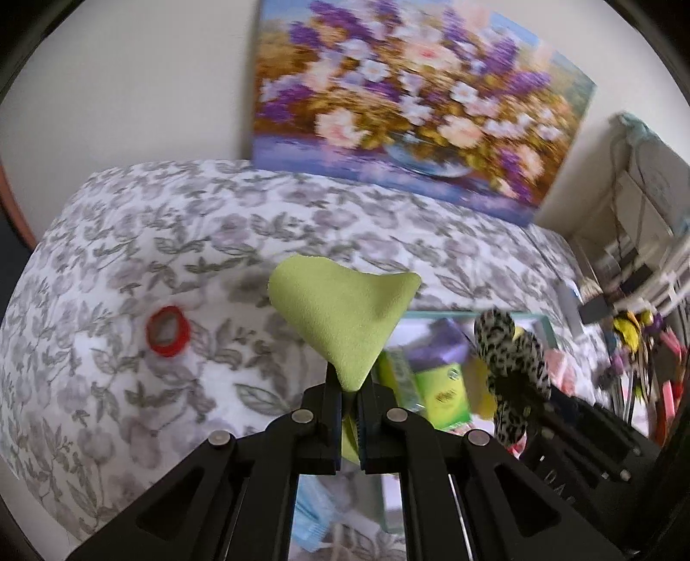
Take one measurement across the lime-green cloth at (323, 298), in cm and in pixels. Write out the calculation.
True size ≈ 6.1 cm
Endpoints: (275, 269), (388, 337)
Size in the image = √((388 − 275)² + (337 − 269)²) = 132 px
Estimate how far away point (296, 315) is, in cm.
11.4
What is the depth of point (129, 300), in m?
0.27
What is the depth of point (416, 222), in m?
0.42
